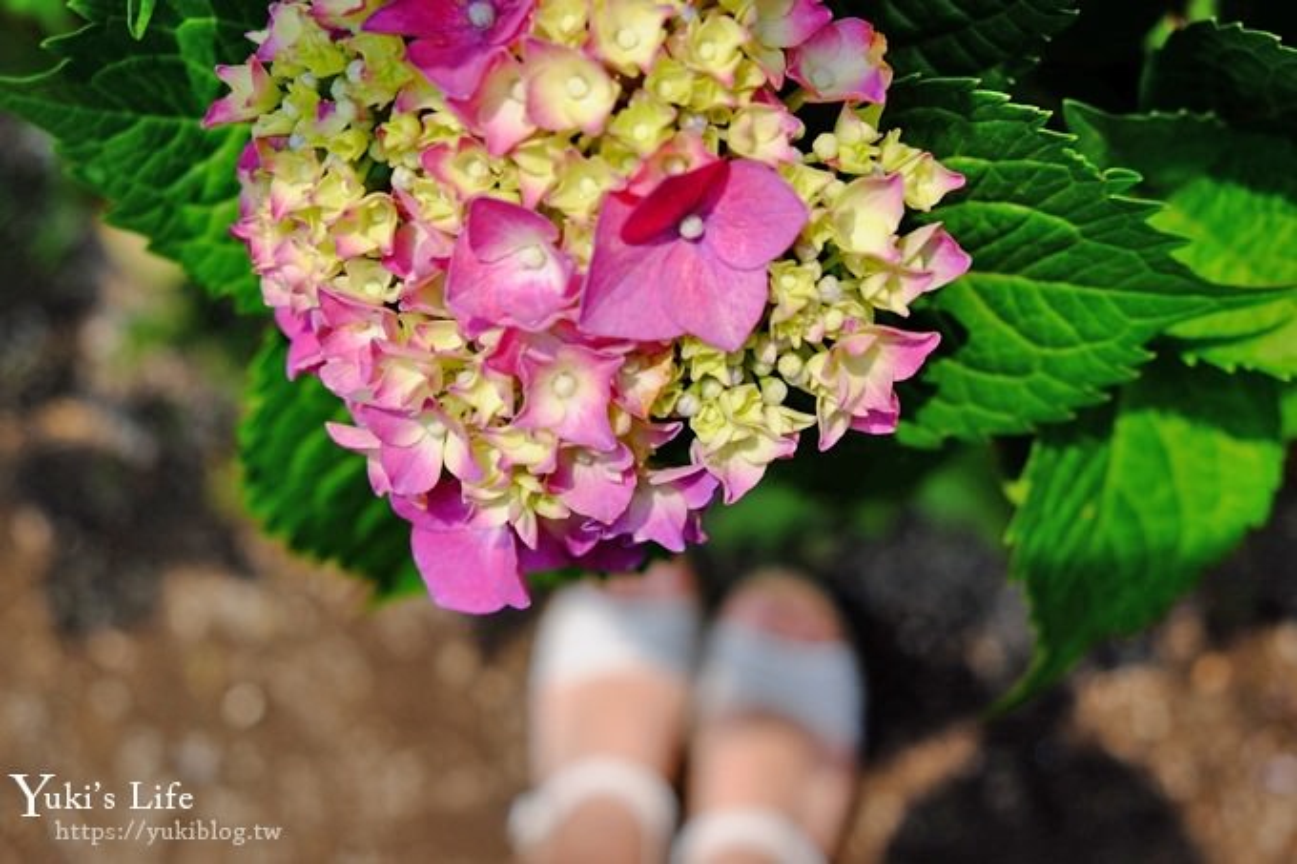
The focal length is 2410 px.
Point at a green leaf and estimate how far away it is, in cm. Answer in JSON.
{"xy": [1032, 271], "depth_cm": 54.4}
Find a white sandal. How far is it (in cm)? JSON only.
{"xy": [590, 786], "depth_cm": 107.2}
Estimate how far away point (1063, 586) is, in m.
0.63
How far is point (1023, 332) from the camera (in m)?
0.56
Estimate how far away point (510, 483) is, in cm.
49.1
